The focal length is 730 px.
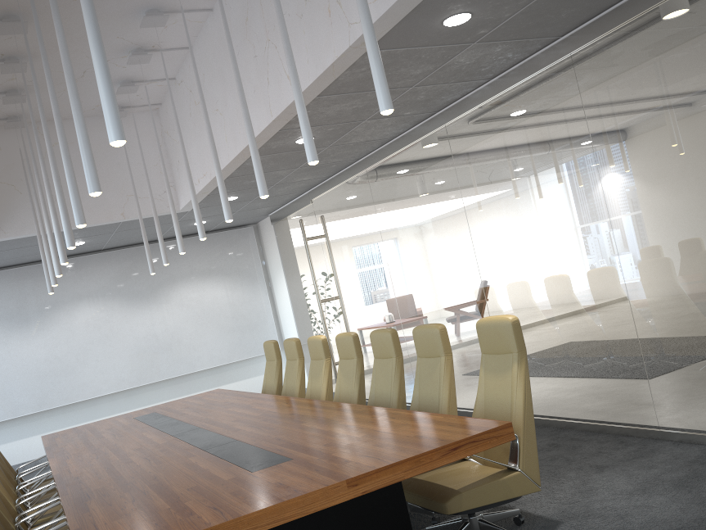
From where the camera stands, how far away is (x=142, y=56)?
8.16 meters

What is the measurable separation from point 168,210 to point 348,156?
2869 mm

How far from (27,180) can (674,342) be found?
7.89 metres

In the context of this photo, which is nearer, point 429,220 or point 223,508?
point 223,508

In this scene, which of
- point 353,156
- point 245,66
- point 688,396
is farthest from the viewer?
point 353,156

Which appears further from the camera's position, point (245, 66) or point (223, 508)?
point (245, 66)

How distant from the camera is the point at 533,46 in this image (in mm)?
6325

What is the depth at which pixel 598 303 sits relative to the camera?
6498mm

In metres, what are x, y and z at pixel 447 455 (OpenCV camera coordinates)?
(0.50, 1.01, 3.84)

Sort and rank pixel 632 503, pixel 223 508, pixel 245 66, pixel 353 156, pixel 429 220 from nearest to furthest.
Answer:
pixel 223 508 < pixel 632 503 < pixel 245 66 < pixel 429 220 < pixel 353 156

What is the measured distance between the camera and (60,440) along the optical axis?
7992mm

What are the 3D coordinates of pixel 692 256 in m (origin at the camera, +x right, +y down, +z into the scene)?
(2.57, -0.06, 5.55)

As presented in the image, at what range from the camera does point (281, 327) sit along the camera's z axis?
46.4 ft

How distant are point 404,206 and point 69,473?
511 cm

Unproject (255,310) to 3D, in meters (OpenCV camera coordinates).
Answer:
(-1.88, 0.88, 13.92)

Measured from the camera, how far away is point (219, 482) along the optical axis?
415cm

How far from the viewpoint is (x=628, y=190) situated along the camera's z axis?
19.6 feet

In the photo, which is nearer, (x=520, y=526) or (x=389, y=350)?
(x=520, y=526)

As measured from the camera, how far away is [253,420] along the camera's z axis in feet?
20.4

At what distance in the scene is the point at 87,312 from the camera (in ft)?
41.4

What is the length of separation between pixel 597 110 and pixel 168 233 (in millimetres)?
8530

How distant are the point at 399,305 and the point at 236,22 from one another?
4.30 metres

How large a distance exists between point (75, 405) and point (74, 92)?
32.2 feet
